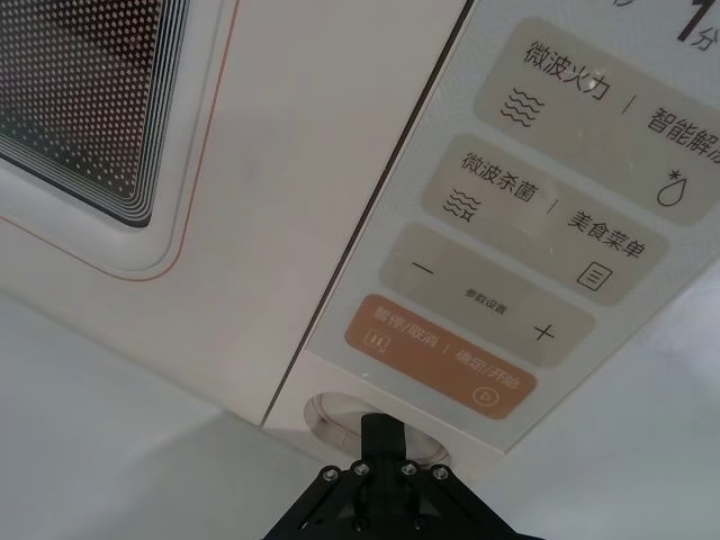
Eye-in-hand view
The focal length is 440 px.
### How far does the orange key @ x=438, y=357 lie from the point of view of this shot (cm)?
About 13.9 centimeters

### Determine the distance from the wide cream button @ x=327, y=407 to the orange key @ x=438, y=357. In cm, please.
About 5.0 centimeters

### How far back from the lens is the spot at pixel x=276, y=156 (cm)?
About 12.2 centimeters

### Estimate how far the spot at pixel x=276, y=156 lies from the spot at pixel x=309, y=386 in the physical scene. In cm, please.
About 8.3 centimeters

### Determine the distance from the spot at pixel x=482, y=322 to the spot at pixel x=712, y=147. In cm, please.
About 6.7 centimeters

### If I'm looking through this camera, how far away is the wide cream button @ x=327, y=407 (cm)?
About 16.4 centimeters

